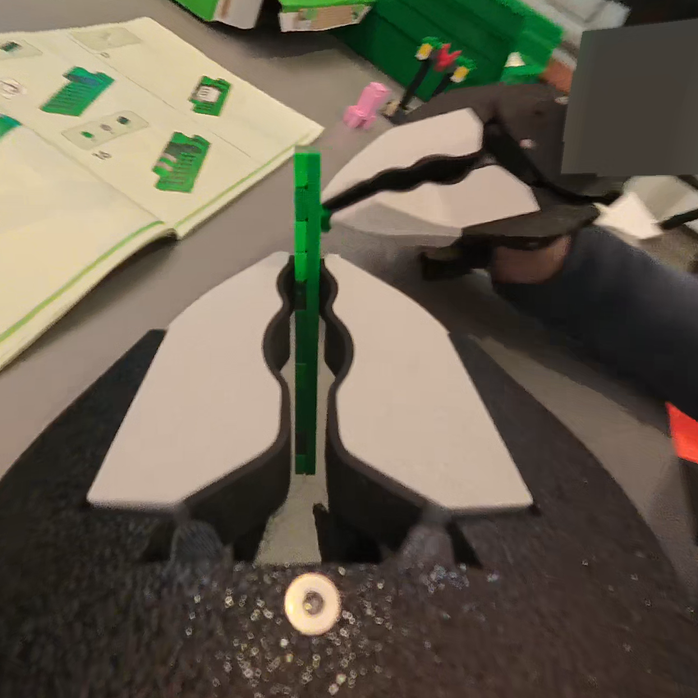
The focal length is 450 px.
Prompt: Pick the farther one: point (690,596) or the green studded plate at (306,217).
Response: Point (690,596) is deeper.

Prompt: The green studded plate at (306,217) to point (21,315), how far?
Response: They're about 12 centimetres apart.

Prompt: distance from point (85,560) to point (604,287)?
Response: It comes to 29 centimetres.

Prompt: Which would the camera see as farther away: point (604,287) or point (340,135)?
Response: I'd go with point (340,135).

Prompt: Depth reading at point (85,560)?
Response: Maybe 6 centimetres.

